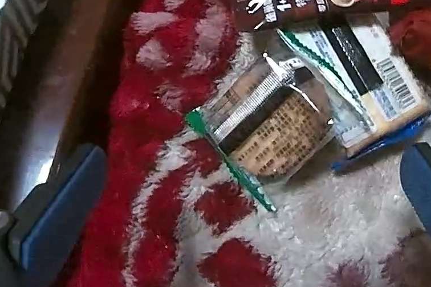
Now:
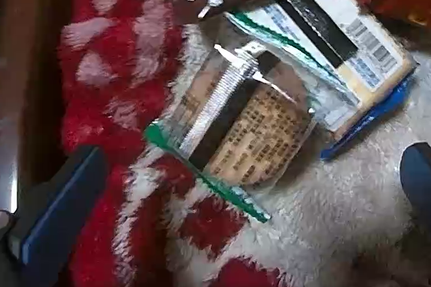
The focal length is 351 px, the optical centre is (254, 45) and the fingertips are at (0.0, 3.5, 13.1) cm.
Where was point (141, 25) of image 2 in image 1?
[202, 27]
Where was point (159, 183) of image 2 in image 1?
[187, 160]
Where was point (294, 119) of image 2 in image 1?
[315, 126]
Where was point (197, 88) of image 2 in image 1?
[240, 86]
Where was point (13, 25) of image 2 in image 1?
[89, 2]
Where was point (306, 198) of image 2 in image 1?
[310, 201]
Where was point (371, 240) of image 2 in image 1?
[359, 252]
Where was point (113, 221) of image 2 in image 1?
[138, 184]
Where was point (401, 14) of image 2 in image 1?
[427, 61]
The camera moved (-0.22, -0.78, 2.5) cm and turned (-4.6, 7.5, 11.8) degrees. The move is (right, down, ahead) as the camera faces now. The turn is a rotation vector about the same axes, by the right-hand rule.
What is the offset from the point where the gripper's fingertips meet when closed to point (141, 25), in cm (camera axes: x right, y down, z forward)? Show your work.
In image 1: (202, 27)
Lens distortion: small
Corrected for the turn = (202, 27) rotated by (4.6, -7.5, -11.8) degrees = (148, 14)
Parallax in y = 14 - 25 = -11 px
Pixels from centre = 14 - 45 = -31 px
Depth = (focal length · move down - pixels from centre · move ahead) / parallax = (351 · (-0.78) - (-31) · 2.5) / (-11) = (-273.78 - (-77.5)) / (-11) = -196.28 / (-11) = 17.8 cm
Right of the camera ≈ -5.9 cm
Down from the camera ≈ -1.0 cm
Offset = (right, down, depth) - fingertips = (-5.9, -1.0, 17.8) - (0.0, 3.5, 13.1) = (-5.9, -4.5, 4.7) cm
Between the fingers? no
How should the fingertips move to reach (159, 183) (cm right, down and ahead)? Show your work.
In image 1: (187, 160)
Lens distortion: too large to triangulate
Depth ≈ 14.0 cm
Right of the camera ≈ -4.1 cm
Down from the camera ≈ 6.0 cm
Offset = (right, down, depth) - fingertips = (-4.1, 6.0, 14.0) - (0.0, 3.5, 13.1) = (-4.1, 2.5, 0.9) cm
Between the fingers? no
